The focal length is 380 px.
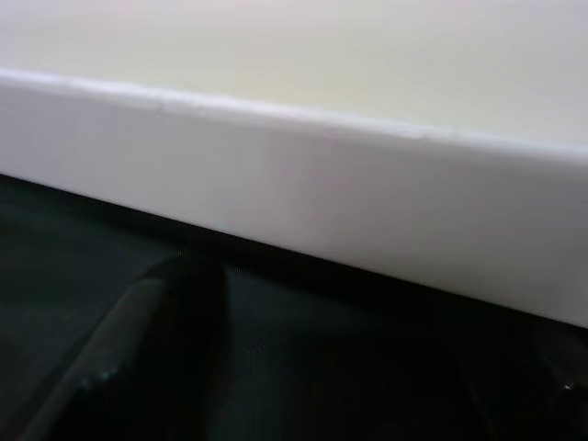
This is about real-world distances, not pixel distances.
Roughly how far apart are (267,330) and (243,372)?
0.011 meters

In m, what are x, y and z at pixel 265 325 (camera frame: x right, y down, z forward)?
(-0.007, 0.026, 0.092)

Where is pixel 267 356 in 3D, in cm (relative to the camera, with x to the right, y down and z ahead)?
(-0.7, 3.2, 8.8)

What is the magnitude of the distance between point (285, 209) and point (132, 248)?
0.173ft

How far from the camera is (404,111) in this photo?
95 millimetres

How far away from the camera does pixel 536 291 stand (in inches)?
2.68

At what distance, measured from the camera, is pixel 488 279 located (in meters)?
0.069

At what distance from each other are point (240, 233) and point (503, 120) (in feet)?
0.224

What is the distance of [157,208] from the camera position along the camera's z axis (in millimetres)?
87

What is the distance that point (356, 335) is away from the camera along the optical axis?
85 millimetres

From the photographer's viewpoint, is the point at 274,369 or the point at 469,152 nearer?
the point at 469,152

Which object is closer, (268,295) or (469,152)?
(469,152)

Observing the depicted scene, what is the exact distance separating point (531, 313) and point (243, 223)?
6.0 cm

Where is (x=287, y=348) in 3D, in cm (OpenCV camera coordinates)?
(-0.2, 3.0, 8.8)

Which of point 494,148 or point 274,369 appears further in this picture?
point 274,369

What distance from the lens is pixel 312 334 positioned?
88 millimetres

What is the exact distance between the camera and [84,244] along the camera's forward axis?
106 millimetres

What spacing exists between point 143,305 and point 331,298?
43 mm

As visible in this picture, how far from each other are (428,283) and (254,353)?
0.143 ft

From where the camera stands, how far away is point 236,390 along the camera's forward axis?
0.083 m

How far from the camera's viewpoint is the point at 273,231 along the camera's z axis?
0.259 ft
